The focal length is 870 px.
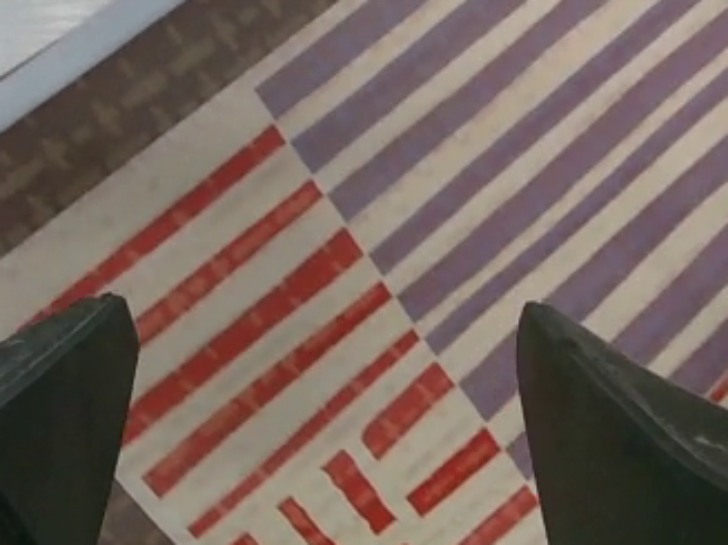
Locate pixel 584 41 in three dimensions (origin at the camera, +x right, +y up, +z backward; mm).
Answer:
(64, 67, -253)

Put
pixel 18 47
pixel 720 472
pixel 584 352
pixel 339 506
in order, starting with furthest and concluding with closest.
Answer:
1. pixel 339 506
2. pixel 18 47
3. pixel 584 352
4. pixel 720 472

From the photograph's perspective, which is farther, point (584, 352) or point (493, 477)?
point (493, 477)

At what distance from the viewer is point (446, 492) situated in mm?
273

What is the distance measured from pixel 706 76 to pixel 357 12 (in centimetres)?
11.8

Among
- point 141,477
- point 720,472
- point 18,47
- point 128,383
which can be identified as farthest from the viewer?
point 141,477

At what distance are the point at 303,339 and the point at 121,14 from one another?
0.098 m

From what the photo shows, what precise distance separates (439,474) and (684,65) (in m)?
0.146

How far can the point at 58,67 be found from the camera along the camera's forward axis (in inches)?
7.92

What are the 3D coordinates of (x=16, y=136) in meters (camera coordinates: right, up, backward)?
(-0.081, 0.032, -0.201)

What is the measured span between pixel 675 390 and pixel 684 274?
0.644 ft

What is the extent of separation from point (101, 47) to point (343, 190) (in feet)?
0.238

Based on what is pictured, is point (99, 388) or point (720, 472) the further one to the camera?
point (99, 388)

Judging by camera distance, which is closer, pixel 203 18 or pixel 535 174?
pixel 203 18

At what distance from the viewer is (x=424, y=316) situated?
0.256m

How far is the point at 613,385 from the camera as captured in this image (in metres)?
0.105

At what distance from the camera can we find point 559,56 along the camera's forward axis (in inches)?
9.90

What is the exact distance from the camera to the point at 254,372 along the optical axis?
24.0 cm

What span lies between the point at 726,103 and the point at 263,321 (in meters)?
0.161

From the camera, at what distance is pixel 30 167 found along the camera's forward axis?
20.4cm

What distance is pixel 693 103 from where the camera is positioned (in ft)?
0.895

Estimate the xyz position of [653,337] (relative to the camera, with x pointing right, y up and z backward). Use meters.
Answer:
(0.093, -0.021, -0.290)

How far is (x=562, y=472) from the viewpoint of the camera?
0.391ft
